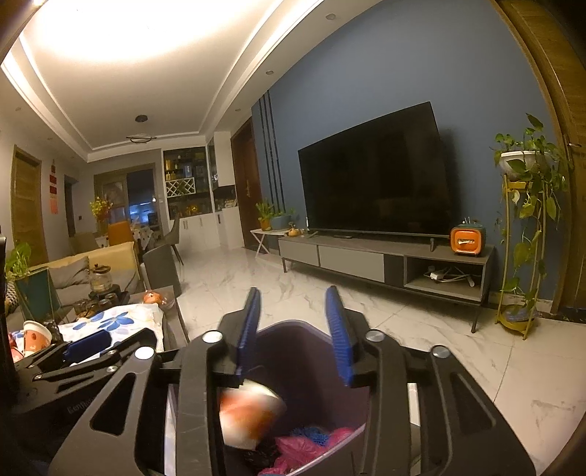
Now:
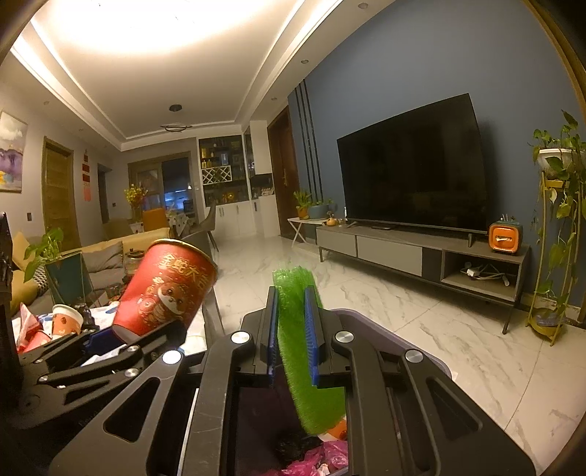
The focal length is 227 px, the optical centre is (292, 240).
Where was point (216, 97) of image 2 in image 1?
[181, 108]
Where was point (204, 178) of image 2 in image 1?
[168, 191]
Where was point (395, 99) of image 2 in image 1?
[356, 109]
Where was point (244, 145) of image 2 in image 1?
[208, 157]
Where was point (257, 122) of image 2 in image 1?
[221, 133]
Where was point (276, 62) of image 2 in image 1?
[241, 73]
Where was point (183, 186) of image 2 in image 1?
[147, 199]
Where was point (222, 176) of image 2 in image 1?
[185, 188]
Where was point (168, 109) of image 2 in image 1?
[134, 119]
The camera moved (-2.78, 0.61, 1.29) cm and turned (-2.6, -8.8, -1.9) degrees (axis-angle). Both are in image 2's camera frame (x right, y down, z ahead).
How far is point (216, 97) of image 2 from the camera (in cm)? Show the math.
In image 1: (181, 108)
Lens distortion: too large to triangulate
Depth ≈ 302.3 cm
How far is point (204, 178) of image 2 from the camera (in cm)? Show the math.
In image 1: (168, 191)
Lens distortion: too large to triangulate
Depth ≈ 446.8 cm
